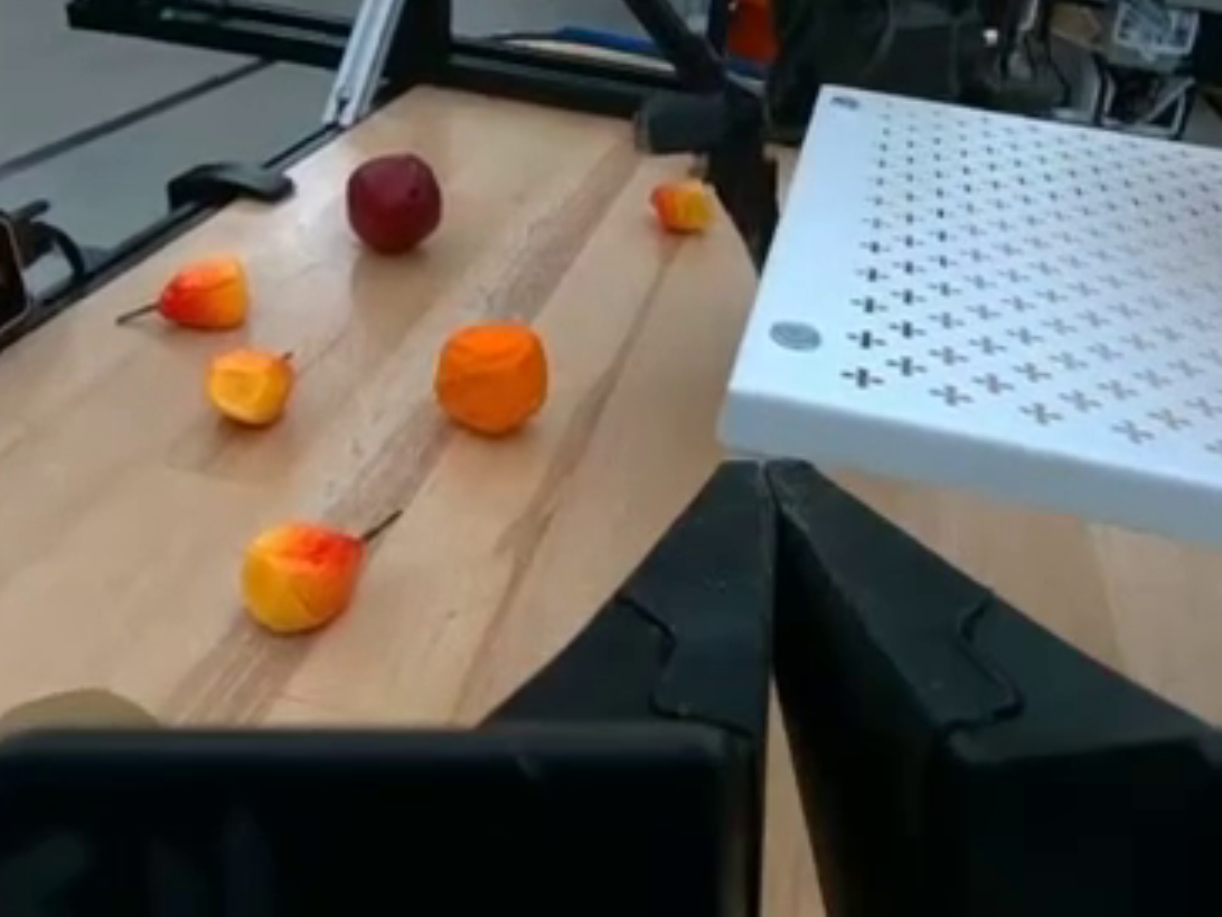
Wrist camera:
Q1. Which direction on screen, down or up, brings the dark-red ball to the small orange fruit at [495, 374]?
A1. down

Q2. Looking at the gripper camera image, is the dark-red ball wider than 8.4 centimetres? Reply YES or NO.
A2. NO

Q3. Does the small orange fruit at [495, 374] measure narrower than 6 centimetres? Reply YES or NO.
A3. YES

